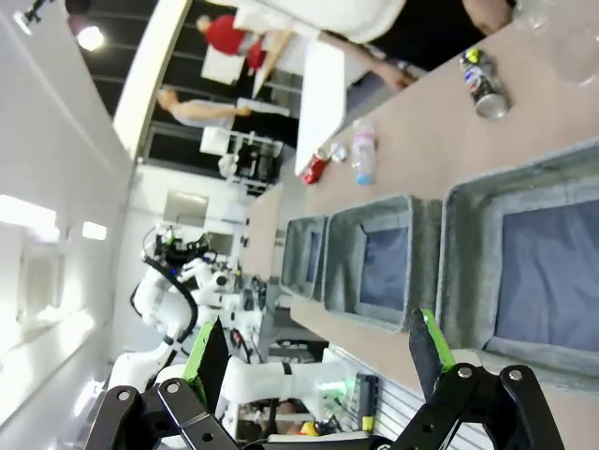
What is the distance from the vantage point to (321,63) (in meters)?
1.78

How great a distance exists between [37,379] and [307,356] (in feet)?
7.90

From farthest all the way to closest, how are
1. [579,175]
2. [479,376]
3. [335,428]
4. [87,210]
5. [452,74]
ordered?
[87,210] → [335,428] → [452,74] → [579,175] → [479,376]

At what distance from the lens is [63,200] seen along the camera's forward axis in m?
2.84

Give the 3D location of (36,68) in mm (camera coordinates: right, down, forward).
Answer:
(-1910, -1199, 1761)

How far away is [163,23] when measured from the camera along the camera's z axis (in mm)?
5477

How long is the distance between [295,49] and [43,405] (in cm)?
370.1

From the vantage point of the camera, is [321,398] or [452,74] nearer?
[452,74]

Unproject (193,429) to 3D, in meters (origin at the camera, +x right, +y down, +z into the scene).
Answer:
(-0.028, 0.054, 0.080)

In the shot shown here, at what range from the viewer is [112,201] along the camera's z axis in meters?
4.77

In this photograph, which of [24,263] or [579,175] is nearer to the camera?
[579,175]

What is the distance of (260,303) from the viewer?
210.2cm

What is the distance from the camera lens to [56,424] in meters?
2.44

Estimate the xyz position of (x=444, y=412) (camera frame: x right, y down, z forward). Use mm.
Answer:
(40, 49, 79)

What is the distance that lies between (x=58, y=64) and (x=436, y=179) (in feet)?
9.84

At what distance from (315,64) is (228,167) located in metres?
3.74

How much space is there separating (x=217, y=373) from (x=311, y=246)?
952 millimetres

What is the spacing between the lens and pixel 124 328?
5.03 meters

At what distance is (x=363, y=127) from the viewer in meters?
0.79

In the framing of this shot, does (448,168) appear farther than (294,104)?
No

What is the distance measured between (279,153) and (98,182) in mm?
2797

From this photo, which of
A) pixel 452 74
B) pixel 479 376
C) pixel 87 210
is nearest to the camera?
pixel 479 376

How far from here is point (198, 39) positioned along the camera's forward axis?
602.1 centimetres
